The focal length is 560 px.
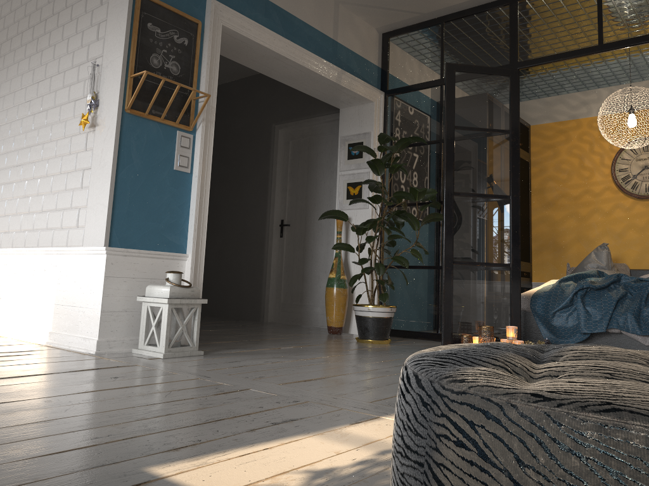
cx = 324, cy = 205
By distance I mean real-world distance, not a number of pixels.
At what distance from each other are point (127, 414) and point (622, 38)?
4285 mm

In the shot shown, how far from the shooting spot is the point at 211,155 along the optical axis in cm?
381

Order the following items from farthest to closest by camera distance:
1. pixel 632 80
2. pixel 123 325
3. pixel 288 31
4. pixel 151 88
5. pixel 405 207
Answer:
pixel 632 80, pixel 405 207, pixel 288 31, pixel 151 88, pixel 123 325

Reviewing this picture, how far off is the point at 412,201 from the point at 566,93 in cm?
357

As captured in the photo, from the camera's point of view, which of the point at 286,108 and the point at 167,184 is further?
the point at 286,108

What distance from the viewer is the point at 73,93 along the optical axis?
3.67 meters

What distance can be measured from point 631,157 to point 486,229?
10.1 feet

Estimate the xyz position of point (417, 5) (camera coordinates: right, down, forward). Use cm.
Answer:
(85, -182, 510)

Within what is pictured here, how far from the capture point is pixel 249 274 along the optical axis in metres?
6.54

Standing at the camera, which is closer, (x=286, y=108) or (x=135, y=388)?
(x=135, y=388)

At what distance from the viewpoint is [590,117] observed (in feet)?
22.6

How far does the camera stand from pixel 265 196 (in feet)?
21.5

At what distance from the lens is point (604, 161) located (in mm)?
6706

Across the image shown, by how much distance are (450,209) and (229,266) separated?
3.21 meters

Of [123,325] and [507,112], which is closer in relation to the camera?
[123,325]

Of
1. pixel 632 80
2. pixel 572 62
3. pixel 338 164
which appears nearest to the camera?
pixel 338 164

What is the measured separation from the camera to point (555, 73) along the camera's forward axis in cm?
644

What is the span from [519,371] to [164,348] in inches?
107

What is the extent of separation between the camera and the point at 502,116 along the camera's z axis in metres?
4.67

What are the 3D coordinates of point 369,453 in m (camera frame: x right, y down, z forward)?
(0.12, 0.65, 1.46)

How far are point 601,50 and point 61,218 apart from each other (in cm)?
409

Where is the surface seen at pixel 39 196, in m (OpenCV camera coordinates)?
(-1.91, -0.06, 3.76)

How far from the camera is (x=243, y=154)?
6.90m
